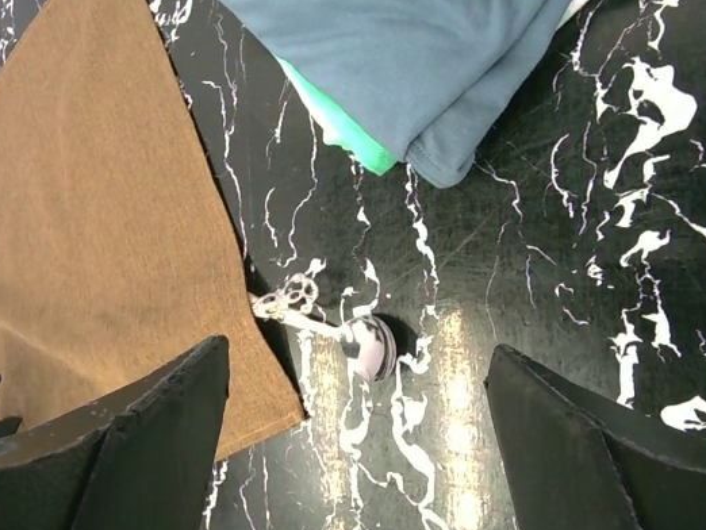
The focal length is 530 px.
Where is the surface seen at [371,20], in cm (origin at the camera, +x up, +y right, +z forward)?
(12.2, 0.9, 26.9)

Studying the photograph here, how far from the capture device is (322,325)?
1.101 feet

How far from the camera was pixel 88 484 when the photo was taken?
74 millimetres

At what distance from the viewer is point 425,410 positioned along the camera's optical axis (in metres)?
0.299

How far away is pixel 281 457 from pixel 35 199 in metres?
0.377

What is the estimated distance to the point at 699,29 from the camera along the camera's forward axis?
0.746ft

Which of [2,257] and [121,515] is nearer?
[121,515]

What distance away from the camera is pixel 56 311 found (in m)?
0.516

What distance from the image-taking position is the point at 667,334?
9.16 inches

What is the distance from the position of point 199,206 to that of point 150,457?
323 mm

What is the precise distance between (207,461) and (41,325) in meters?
0.490

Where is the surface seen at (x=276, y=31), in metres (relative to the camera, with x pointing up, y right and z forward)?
(0.130, -0.043, 0.299)

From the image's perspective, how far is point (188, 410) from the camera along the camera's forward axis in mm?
115

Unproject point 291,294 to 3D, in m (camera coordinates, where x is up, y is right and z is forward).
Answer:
(-0.019, -0.040, 0.341)

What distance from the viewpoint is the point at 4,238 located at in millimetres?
570

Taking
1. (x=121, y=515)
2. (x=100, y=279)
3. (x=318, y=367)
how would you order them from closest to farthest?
(x=121, y=515) → (x=318, y=367) → (x=100, y=279)

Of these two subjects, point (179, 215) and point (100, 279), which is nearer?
point (179, 215)

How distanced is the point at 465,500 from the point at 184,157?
31.2 centimetres

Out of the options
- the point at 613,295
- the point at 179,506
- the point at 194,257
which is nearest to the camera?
the point at 179,506

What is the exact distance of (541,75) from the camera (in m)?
0.264

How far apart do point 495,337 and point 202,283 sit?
22.5 centimetres

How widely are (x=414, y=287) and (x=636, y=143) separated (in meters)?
0.132

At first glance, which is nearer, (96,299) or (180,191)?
(180,191)
